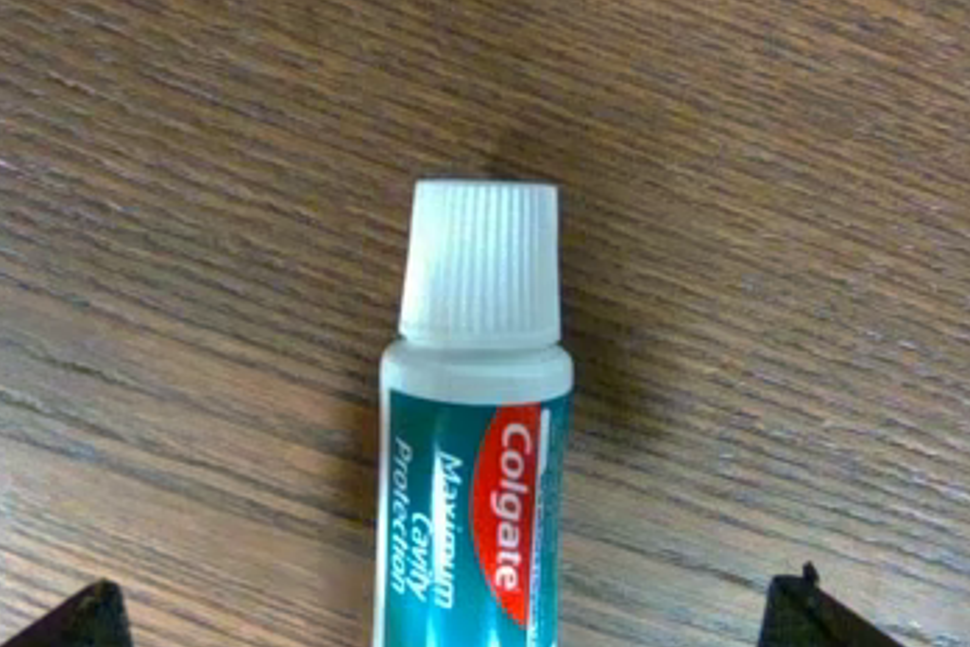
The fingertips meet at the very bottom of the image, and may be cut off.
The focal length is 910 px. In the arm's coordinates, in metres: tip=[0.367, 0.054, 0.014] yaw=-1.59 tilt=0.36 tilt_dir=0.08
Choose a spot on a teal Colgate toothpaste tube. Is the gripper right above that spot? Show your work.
Teal Colgate toothpaste tube: at (472, 380)
Going straight down, the gripper lands at: (446, 611)
Gap right in the picture ≈ 0.003 m
Gap up in the picture ≈ 0.026 m
Picture right, in the arm's axes = (cos(yaw), sin(yaw)) = (cos(-1.59), sin(-1.59)) = (-0.019, -1.000)
Picture up, in the arm's axes = (-sin(yaw), cos(yaw)) = (1.000, -0.019)
Move = gap right * picture right + gap up * picture up = 0.003 * (-0.019, -1.000) + 0.026 * (1.000, -0.019) = (0.026, -0.003) m
New position = tip + move = (0.367, 0.054) + (0.026, -0.003) = (0.393, 0.051) m
Distance to move = sqrt(0.026^2 + (-0.003)^2) = 0.026 m
Lined up (within 0.02 m)? 0.026 >= 0.02, so no
